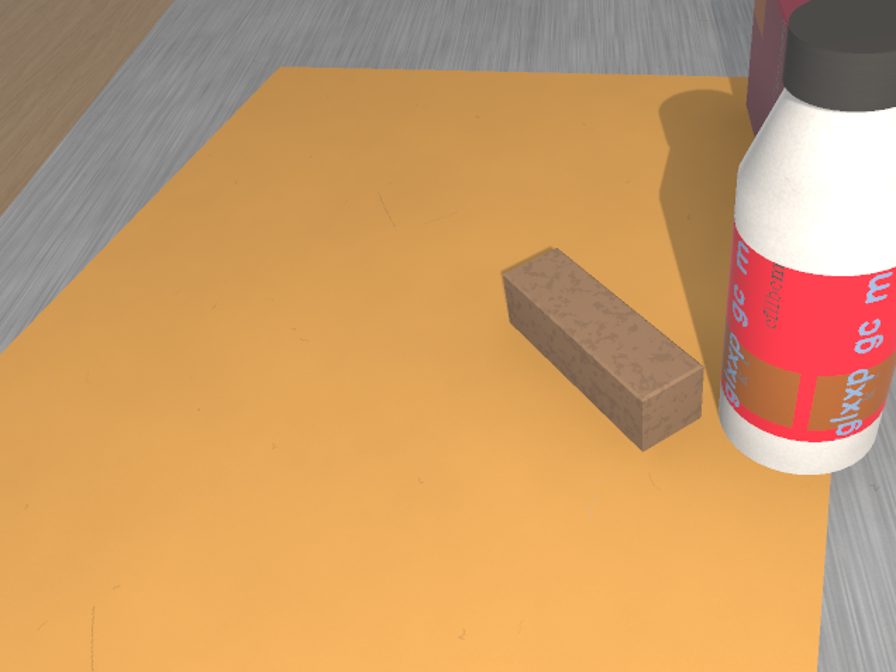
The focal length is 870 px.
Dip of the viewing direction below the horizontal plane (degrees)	42 deg
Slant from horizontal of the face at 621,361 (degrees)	0 deg
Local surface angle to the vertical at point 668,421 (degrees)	0 deg
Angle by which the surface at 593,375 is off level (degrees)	90 deg
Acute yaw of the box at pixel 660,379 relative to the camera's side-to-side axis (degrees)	60 deg
